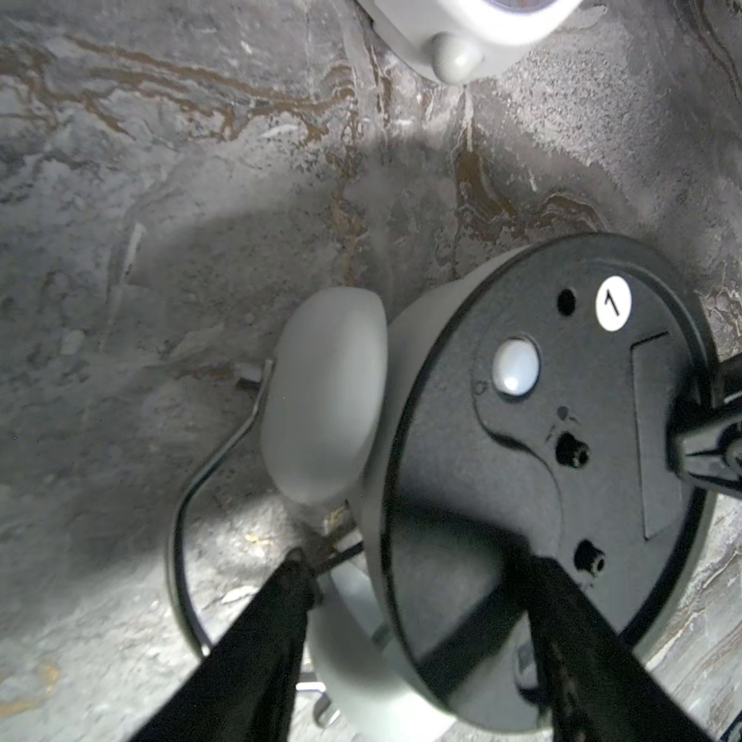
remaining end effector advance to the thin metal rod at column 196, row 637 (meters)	0.006
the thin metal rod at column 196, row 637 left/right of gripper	left
